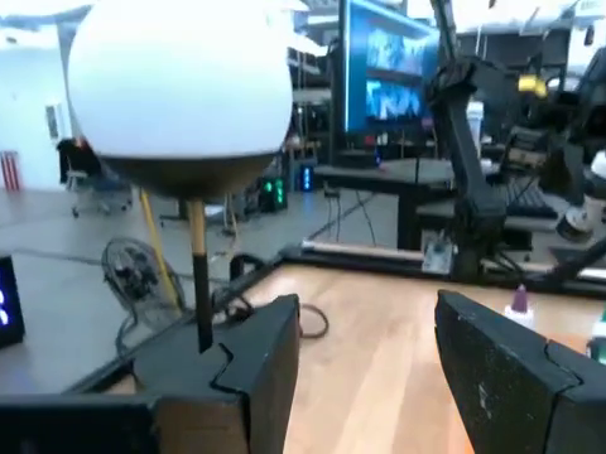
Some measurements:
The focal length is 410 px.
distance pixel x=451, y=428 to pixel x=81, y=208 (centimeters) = 575.4
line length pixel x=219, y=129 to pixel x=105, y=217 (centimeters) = 524.0
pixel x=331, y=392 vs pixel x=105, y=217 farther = pixel x=105, y=217
